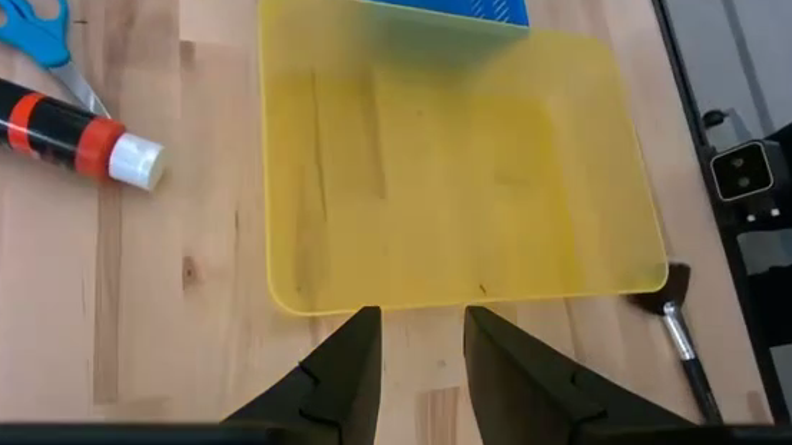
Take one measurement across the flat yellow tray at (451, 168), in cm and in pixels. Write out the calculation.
Real span: about 25.6 cm
Opposite edges: (262, 154), (634, 130)
Span in pixels = sqrt((634 - 262)^2 + (154 - 130)^2) = 373 px
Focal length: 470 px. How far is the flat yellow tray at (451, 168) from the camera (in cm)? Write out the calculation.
Depth = focal length * real span / span in pixels = 470 * 25.6 / 373 = 32.3 cm
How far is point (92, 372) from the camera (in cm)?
24.1
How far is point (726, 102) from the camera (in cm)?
187.1
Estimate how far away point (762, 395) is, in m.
0.388
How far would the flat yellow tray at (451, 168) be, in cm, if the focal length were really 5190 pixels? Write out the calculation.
Depth = focal length * real span / span in pixels = 5190 * 25.6 / 373 = 356.2 cm
